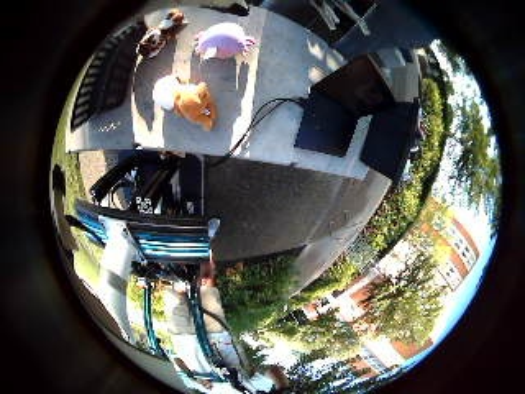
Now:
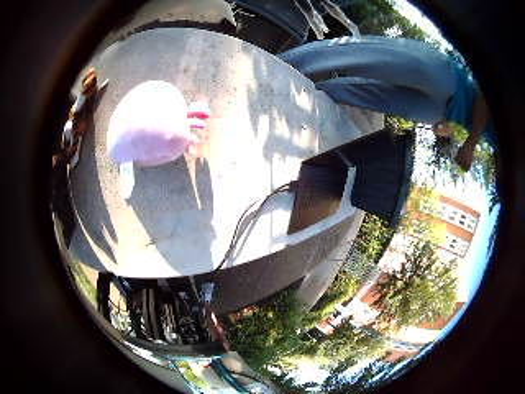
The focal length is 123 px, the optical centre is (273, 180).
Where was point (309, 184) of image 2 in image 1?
[316, 107]
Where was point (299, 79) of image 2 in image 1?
[314, 37]
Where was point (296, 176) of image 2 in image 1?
[306, 95]
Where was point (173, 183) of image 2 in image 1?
[223, 73]
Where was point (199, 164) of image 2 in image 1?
[243, 64]
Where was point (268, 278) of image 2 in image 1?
[271, 231]
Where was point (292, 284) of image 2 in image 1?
[292, 250]
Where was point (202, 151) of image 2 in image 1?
[245, 61]
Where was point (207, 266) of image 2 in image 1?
[224, 147]
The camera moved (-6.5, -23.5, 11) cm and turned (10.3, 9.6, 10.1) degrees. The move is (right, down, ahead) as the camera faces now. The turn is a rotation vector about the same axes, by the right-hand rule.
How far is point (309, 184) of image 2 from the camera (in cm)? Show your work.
Same point in image 1: (316, 107)
Lens distortion: too large to triangulate
Estimated depth ≈ 37.8 cm
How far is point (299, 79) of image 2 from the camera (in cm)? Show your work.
Same point in image 1: (314, 37)
Lens distortion: too large to triangulate
Estimated depth ≈ 28.8 cm
